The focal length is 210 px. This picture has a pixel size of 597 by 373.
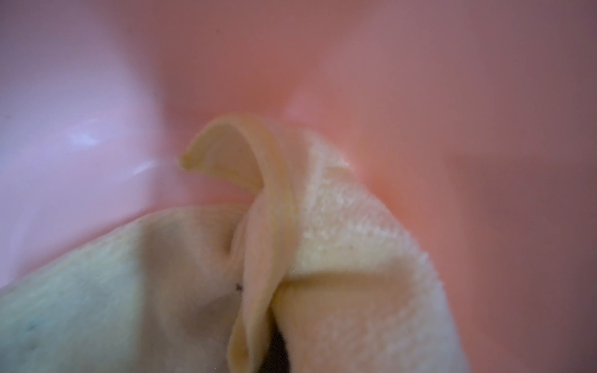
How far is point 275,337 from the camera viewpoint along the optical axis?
0.248ft

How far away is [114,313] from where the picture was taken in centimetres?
9.3

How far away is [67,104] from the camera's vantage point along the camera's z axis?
77 mm

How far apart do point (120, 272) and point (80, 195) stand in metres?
0.035

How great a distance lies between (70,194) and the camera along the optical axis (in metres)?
0.082

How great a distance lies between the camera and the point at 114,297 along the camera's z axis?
93 millimetres

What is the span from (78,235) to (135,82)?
6.4cm

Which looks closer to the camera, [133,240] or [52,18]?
[52,18]

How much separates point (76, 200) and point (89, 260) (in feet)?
0.080

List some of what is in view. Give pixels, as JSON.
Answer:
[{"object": "pale yellow cloth", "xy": [339, 242]}]

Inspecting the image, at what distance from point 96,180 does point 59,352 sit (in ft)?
0.219

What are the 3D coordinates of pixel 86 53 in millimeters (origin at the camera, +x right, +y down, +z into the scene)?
(-80, -46, 78)

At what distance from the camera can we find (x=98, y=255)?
0.090 meters

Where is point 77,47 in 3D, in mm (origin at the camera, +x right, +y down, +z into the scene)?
(-82, -47, 77)

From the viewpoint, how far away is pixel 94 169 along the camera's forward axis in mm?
86

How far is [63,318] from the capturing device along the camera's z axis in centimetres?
8.6
